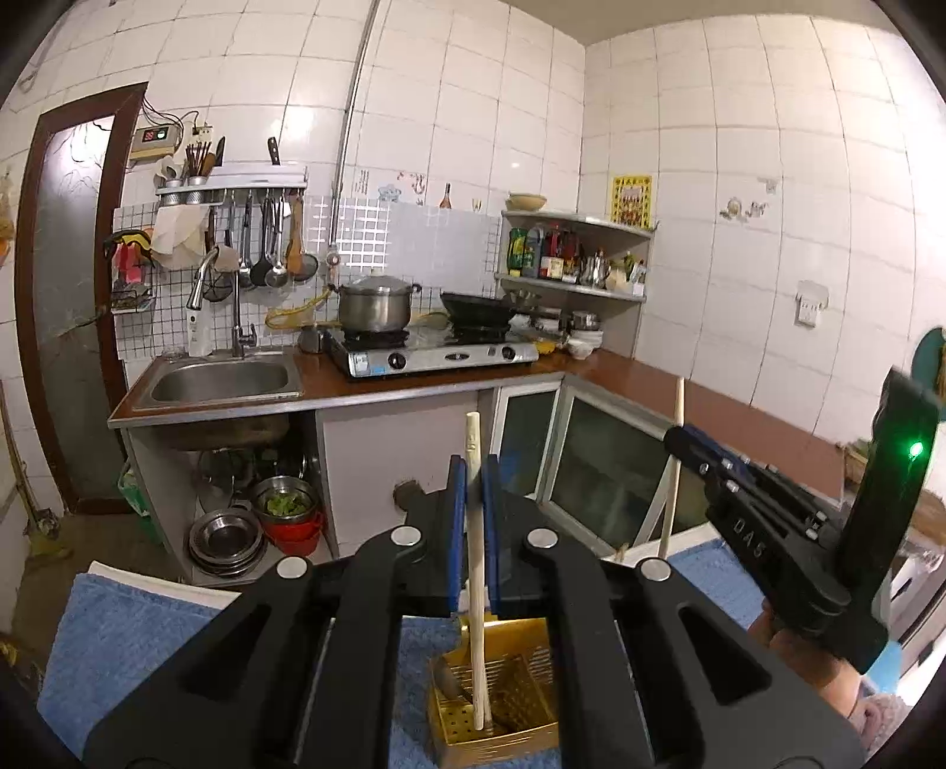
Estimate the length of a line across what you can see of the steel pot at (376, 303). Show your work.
Real size ≈ 18.5 cm
Opposite edges: (375, 275), (375, 332)
Apparent size = 332 - 275 = 57 px
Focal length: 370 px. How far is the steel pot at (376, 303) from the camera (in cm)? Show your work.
Distance = focal length · real size / apparent size = 370 · 18.5 / 57 = 120.1 cm
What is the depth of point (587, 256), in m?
1.608
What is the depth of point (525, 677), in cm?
21.6
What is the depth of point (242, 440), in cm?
89.1
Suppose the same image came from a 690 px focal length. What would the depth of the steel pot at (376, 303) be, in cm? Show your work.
Distance = focal length · real size / apparent size = 690 · 18.5 / 57 = 223.9 cm
